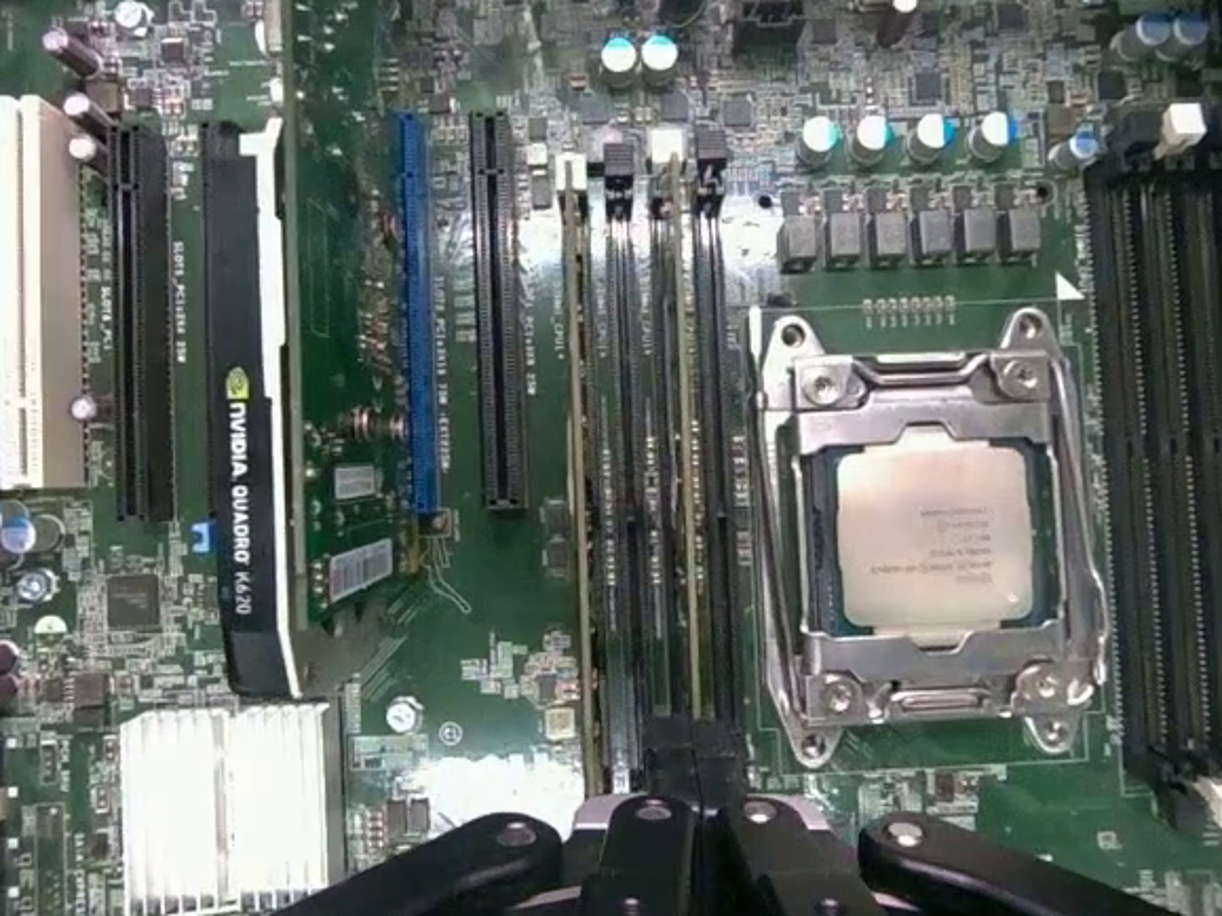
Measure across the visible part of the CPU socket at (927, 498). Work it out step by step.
Physical size ≈ 8.3 cm
Endpoints: (921, 354), (937, 719)
Size in pixels = √((937 - 921)² + (719 - 354)²) = 365 px
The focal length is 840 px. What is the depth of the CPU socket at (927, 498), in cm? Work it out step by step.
Distance from the camera = focal length · physical size / size in pixels = 840 · 8.3 / 365 = 19.1 cm
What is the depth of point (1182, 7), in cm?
20.0
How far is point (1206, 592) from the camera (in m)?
0.192
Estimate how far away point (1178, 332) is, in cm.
19.5
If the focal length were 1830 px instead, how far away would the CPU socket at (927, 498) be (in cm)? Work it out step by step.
Distance from the camera = focal length · physical size / size in pixels = 1830 · 8.3 / 365 = 41.6 cm
